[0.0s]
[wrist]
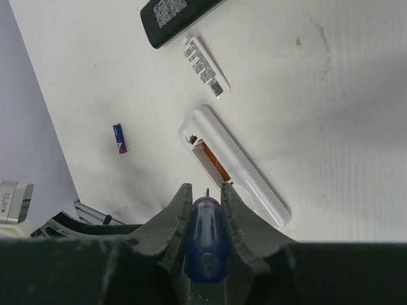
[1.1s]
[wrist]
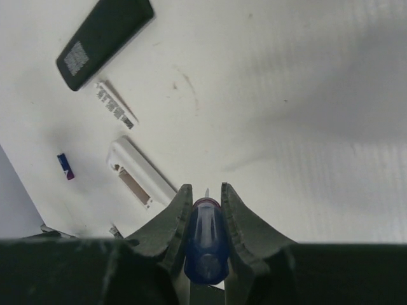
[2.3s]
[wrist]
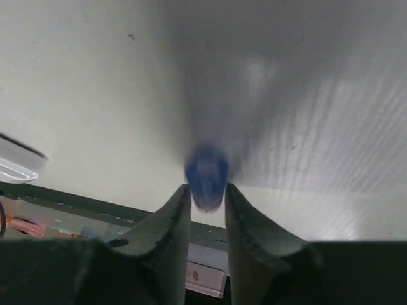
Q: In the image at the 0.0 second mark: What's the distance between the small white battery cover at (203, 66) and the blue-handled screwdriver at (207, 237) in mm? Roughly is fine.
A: 181 mm.
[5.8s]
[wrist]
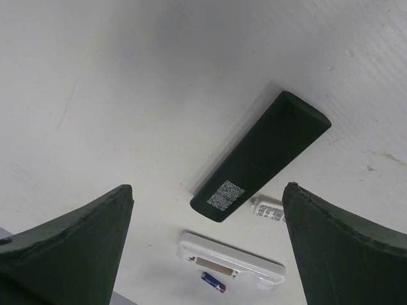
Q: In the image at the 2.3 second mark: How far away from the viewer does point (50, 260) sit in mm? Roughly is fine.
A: 32 mm.
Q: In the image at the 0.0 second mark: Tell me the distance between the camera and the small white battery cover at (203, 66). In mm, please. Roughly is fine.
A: 245 mm.
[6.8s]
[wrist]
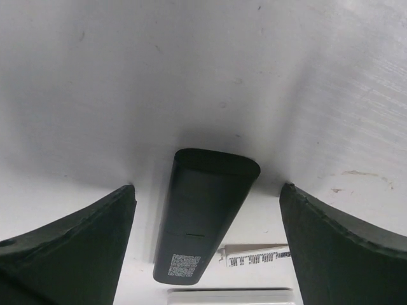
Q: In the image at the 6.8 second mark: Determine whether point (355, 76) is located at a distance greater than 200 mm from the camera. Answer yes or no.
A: No.
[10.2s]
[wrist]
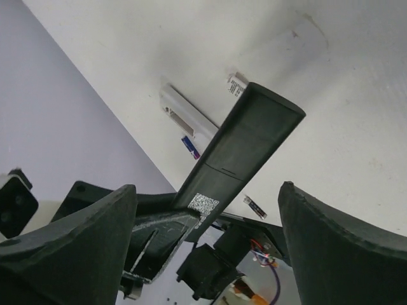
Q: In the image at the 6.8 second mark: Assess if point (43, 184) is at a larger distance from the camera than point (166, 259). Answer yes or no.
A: No.
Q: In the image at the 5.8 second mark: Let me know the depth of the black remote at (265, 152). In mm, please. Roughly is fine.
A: 201 mm.
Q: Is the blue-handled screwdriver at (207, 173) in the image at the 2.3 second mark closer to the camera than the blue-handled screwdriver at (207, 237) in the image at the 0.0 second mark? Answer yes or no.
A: No.
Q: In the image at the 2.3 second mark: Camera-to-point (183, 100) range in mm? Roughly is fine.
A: 99 mm.
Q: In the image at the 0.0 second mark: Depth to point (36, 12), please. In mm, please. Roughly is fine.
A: 482 mm.
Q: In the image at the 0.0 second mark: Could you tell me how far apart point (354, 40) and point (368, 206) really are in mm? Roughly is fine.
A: 110 mm.
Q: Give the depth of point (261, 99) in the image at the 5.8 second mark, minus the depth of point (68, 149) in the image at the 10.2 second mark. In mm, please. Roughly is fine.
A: -508 mm.
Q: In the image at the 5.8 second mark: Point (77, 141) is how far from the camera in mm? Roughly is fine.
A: 283 mm.
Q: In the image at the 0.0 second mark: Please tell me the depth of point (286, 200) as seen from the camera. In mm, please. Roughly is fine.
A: 233 mm.
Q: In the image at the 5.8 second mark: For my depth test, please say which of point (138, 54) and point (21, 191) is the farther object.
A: Point (21, 191).
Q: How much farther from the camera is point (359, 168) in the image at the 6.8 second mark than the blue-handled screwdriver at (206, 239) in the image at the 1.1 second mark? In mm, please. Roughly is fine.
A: 35 mm.
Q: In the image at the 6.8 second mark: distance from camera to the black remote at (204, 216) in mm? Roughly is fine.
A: 148 mm.
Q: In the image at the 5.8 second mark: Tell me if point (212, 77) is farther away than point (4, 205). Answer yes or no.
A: No.
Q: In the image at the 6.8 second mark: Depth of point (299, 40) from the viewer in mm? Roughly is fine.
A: 88 mm.
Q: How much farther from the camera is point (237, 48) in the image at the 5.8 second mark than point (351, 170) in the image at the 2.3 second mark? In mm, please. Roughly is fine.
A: 62 mm.
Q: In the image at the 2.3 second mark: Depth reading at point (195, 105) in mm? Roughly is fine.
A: 99 mm.
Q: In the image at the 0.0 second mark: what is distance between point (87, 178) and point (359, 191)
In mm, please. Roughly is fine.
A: 537 mm.
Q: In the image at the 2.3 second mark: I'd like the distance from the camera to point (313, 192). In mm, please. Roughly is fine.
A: 135 mm.
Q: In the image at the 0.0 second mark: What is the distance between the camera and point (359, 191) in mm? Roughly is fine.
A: 186 mm.
